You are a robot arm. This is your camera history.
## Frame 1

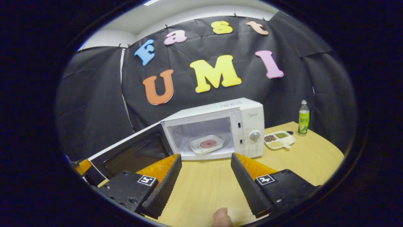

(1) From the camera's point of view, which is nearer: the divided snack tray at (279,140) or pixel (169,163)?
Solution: pixel (169,163)
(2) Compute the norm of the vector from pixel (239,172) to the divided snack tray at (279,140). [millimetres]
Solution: 514 millimeters
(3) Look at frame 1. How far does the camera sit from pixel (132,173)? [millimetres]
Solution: 65 millimeters
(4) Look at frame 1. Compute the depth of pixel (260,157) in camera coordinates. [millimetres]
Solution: 367 millimeters
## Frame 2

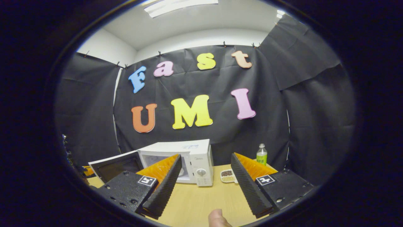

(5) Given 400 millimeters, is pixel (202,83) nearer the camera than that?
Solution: no
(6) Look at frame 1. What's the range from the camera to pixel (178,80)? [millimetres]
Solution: 750 millimeters
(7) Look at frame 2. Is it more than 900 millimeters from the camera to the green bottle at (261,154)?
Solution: no
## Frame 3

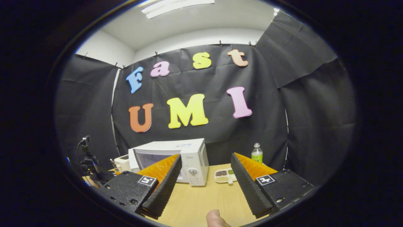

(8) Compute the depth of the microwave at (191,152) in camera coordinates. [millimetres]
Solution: 405 millimeters
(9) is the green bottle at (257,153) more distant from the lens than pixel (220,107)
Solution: no
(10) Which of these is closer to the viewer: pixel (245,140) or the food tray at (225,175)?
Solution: the food tray at (225,175)
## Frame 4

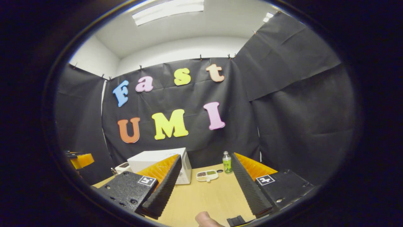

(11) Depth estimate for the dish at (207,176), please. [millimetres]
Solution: 624 millimeters
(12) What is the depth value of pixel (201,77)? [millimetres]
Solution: 1092 millimeters
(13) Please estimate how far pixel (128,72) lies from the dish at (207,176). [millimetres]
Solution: 1726 millimeters
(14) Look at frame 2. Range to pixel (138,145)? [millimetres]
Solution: 843 millimeters
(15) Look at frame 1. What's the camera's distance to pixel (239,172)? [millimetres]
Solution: 97 millimeters
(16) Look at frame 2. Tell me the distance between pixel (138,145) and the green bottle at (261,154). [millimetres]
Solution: 1066 millimeters
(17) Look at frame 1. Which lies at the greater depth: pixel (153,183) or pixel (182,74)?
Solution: pixel (182,74)
